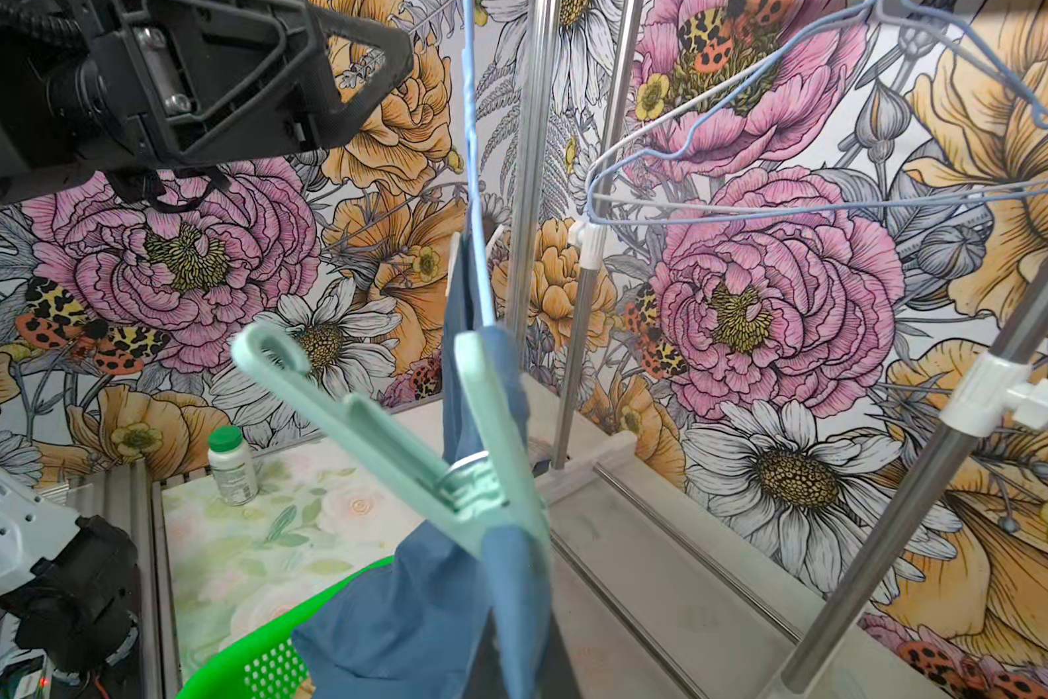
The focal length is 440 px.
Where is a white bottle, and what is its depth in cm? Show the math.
Location: (226, 446)
Edge pixels: (224, 427), (240, 504)
Span in pixels = sqrt((240 - 224)^2 + (504 - 427)^2) = 79 px
Actual span: about 11.0 cm
Distance from the camera = focal length * actual span / span in pixels = 440 * 11.0 / 79 = 61.3 cm
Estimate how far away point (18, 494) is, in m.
0.379
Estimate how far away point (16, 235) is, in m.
0.515
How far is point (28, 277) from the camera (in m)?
0.535
